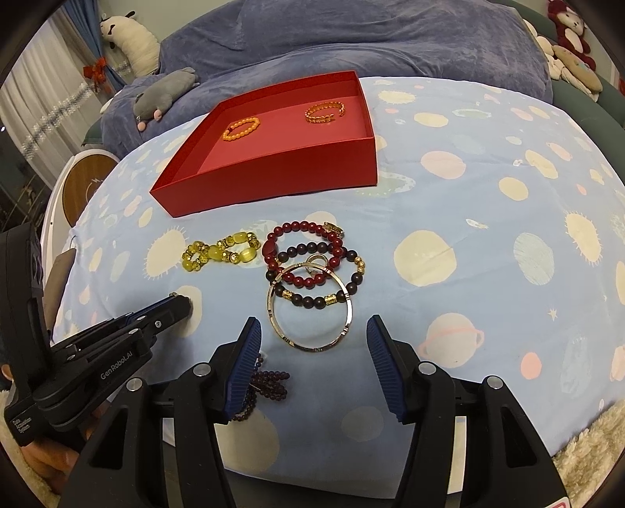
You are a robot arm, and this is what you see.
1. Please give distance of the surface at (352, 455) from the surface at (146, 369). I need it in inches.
7.2 inches
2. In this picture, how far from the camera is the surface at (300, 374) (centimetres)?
14.1 centimetres
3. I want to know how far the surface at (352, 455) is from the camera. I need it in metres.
0.107 metres
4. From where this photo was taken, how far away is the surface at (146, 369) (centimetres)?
16.4 centimetres
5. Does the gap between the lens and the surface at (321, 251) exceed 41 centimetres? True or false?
false
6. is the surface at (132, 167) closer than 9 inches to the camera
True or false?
false
